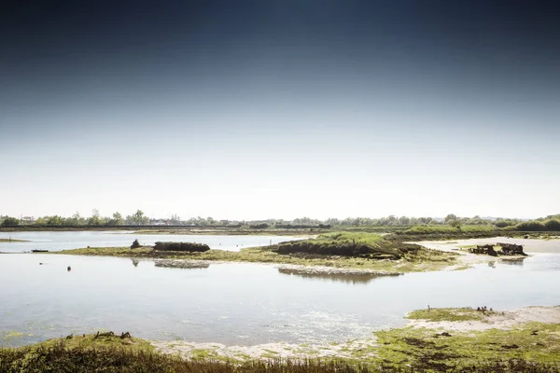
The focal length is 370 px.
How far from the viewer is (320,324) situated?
1920 centimetres

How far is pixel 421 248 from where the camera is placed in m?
57.4

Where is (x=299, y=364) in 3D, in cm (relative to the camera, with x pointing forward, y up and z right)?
(1138, -552, 59)

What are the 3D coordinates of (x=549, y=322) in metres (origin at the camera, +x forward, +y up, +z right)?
(18.31, -6.79, 13.46)

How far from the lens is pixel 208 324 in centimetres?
1970

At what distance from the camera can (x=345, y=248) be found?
51.7m

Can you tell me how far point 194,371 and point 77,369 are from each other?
3954 millimetres

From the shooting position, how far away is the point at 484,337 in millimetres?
16188

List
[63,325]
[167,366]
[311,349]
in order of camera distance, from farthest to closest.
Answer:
[63,325], [311,349], [167,366]

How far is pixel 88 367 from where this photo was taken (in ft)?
39.0

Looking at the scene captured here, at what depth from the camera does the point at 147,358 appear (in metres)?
13.0

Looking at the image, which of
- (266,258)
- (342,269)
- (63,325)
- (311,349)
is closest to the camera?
(311,349)

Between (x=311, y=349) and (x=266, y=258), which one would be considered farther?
(x=266, y=258)

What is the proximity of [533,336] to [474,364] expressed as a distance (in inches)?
211

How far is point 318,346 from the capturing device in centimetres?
1572

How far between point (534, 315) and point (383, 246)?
32698mm

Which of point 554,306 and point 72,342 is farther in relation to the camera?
point 554,306

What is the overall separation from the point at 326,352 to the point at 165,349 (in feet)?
22.0

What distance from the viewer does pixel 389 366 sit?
42.1 feet

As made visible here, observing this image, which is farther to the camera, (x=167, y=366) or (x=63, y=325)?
(x=63, y=325)

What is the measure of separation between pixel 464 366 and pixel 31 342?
1786cm

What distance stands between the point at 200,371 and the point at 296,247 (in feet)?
152

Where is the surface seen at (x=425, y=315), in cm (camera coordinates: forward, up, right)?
(2039, -719, 808)
